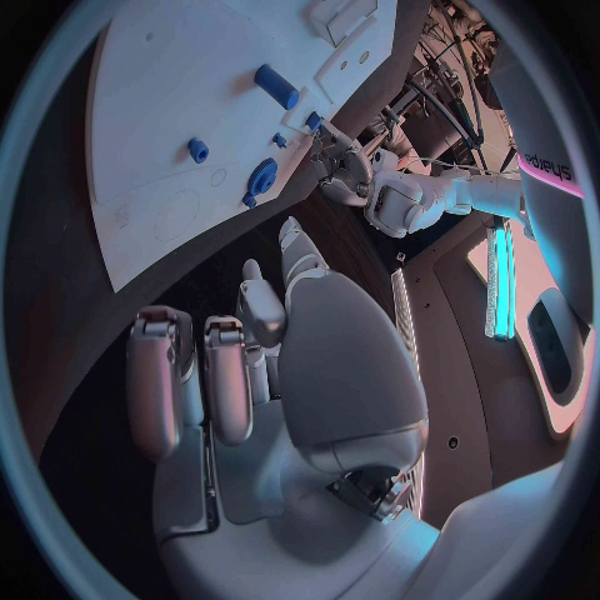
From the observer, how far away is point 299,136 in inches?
10.04

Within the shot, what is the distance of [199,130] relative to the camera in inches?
3.89

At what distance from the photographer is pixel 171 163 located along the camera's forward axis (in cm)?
10.0

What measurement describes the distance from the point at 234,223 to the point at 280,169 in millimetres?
135

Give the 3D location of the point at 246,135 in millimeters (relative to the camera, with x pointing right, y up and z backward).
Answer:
(-57, 151, -156)

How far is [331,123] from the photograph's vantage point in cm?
30.4

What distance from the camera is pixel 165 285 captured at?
25.5cm

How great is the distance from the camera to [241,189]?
252 millimetres

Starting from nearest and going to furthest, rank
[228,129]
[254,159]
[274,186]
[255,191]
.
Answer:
[228,129], [254,159], [255,191], [274,186]

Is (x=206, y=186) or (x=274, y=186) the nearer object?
(x=206, y=186)

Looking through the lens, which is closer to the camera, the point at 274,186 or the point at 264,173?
the point at 264,173

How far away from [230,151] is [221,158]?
12 millimetres

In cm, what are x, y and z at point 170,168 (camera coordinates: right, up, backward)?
(-10.6, 8.8, -10.3)

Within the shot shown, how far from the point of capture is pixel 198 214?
198mm

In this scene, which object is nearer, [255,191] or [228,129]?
[228,129]

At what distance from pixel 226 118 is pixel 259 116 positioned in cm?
4.9

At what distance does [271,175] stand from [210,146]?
152 millimetres

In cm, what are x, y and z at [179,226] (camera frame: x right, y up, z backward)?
(-15.1, 7.4, -18.0)

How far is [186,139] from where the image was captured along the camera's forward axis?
9.5 cm

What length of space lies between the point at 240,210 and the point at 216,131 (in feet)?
0.651

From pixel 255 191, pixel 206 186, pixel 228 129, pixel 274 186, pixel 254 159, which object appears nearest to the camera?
pixel 228 129

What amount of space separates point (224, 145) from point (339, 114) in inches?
12.09

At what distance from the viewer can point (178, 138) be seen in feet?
0.285
